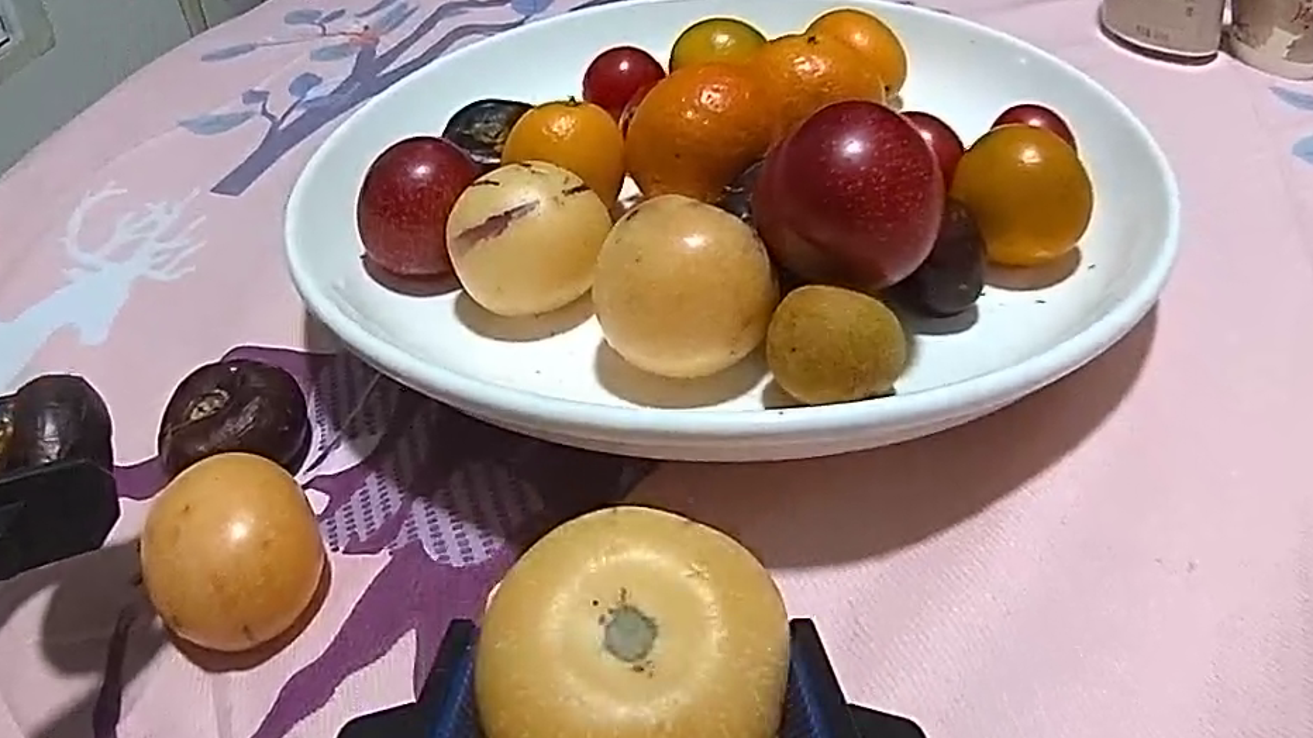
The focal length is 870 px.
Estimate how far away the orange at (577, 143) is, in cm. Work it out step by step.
True size ≈ 3.3 cm
Opposite edges: (517, 120), (625, 162)
Apparent size = √((625 − 517)² + (162 − 120)²) = 116 px
Depth = focal length × true size ÷ apparent size = 870 × 3.3 ÷ 116 = 24.8 cm
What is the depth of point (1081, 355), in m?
0.15
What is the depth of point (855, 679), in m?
0.15
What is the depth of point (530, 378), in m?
0.20
